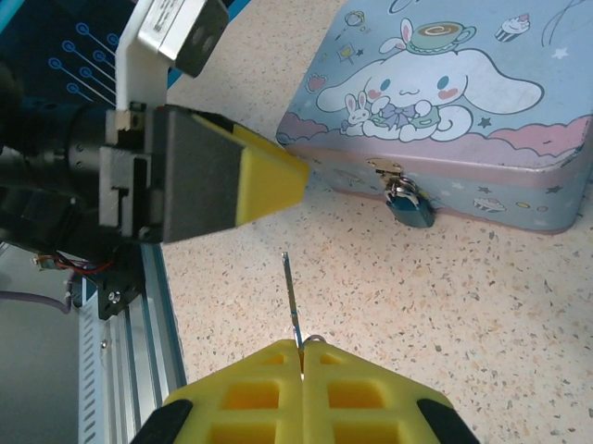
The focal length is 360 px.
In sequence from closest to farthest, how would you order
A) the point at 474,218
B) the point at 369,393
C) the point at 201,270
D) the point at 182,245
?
the point at 369,393 < the point at 474,218 < the point at 201,270 < the point at 182,245

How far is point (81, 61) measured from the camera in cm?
58.7

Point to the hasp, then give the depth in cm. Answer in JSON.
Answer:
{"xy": [387, 169], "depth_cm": 20.4}

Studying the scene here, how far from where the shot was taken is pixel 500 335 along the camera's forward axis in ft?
0.631

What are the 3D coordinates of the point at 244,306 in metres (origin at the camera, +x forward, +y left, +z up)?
(0.304, 0.045, -0.068)

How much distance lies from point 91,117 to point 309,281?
0.584 feet

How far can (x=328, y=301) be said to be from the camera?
26.1cm

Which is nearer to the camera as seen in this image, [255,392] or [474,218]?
[255,392]

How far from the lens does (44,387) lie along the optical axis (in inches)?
17.00

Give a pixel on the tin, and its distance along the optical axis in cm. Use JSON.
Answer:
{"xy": [482, 139], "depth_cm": 16.3}

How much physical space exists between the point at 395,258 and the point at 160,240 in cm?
15.2

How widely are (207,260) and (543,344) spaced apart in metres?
0.277

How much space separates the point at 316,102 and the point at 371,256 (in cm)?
11.2

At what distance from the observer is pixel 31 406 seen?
430mm

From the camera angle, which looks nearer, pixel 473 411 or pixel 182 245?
pixel 473 411

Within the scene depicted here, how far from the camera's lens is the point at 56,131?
0.194 metres

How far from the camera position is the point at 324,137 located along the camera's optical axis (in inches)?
8.74

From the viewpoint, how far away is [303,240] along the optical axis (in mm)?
297

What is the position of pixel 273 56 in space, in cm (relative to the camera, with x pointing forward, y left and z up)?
(44.5, 3.0, 20.8)
